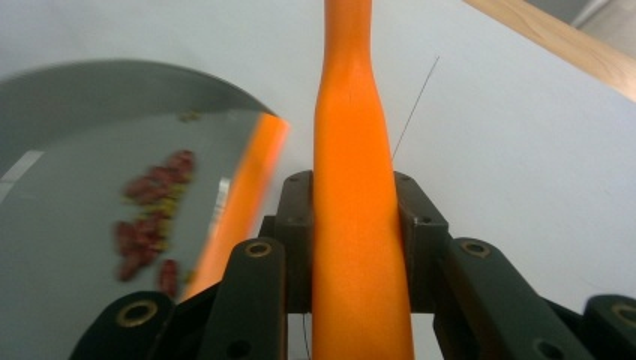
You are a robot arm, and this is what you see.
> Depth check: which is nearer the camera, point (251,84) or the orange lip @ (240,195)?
The orange lip @ (240,195), I think.
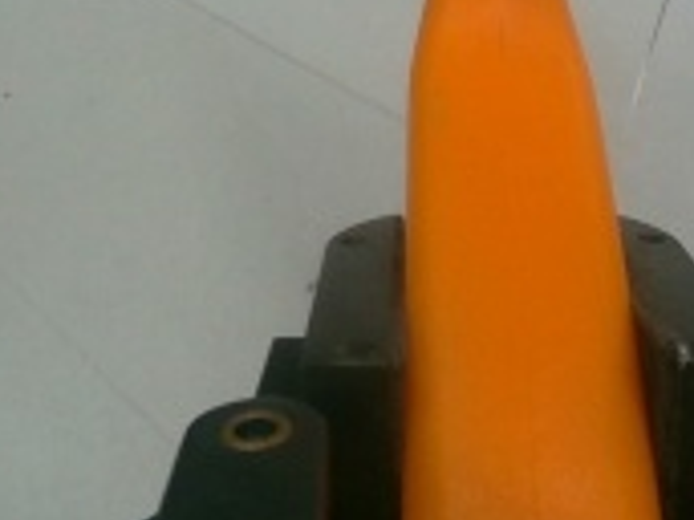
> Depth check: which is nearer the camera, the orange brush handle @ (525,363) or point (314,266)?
The orange brush handle @ (525,363), I think.
